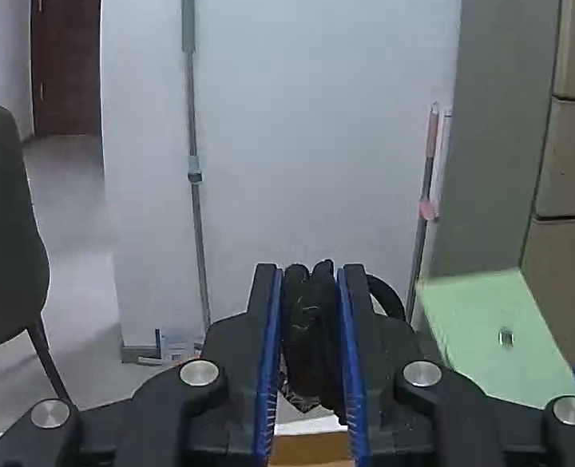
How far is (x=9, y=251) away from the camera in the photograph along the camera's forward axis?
905 millimetres

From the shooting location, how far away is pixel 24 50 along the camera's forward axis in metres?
3.266

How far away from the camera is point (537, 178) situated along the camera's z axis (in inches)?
35.69

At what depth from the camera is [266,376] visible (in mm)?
90

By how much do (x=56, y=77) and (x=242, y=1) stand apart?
3.010m

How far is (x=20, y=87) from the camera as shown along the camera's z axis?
3.292m

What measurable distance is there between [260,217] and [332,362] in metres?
1.250

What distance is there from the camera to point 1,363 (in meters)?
1.420

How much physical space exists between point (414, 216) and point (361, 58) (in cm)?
50.0

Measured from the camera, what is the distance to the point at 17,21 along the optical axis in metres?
3.068

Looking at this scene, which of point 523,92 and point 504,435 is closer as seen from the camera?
point 504,435

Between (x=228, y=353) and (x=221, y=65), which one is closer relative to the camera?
(x=228, y=353)

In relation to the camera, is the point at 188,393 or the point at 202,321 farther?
the point at 202,321

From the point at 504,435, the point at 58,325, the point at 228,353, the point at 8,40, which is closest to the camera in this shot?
the point at 504,435

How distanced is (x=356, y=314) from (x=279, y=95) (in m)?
1.178

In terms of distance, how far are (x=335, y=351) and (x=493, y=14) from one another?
1.144 m

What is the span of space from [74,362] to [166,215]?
2.097ft

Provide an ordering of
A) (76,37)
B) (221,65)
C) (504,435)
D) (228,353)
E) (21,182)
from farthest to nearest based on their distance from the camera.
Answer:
(76,37) > (221,65) > (21,182) > (228,353) > (504,435)

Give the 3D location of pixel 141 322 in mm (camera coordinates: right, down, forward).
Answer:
(-450, 287, 1469)

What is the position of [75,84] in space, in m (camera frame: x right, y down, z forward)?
(-1.705, -1.129, 3.518)

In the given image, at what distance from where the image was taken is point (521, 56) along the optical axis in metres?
0.914

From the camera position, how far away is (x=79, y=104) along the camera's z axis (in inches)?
141.41

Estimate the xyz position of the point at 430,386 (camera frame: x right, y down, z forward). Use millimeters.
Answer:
(24, 28, 81)
